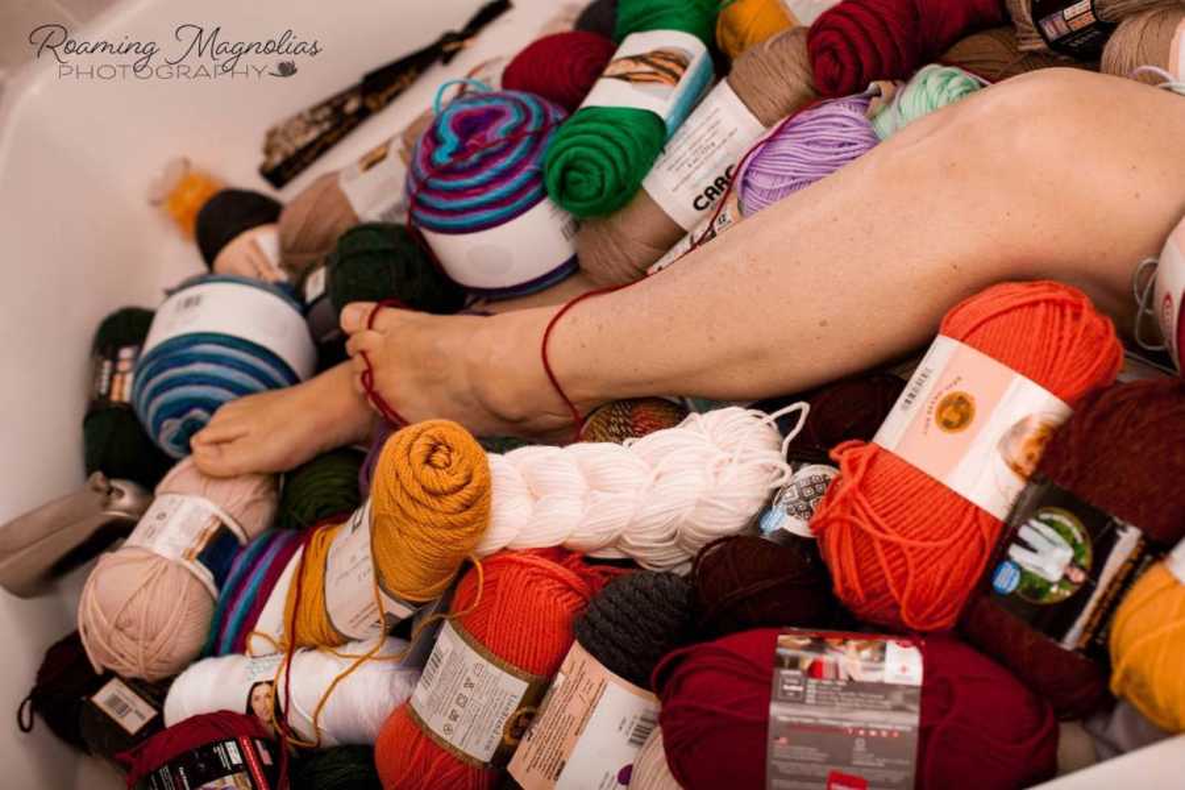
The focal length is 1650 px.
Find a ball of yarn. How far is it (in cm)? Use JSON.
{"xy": [922, 516], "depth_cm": 87.7}
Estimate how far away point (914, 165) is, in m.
0.962
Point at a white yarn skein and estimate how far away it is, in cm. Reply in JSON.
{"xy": [640, 487], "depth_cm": 97.4}
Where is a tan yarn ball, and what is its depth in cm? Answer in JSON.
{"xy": [643, 217], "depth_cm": 114.3}
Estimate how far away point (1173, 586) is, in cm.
81.3
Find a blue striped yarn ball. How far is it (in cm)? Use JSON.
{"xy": [212, 357], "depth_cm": 116.0}
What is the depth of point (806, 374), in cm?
100.8
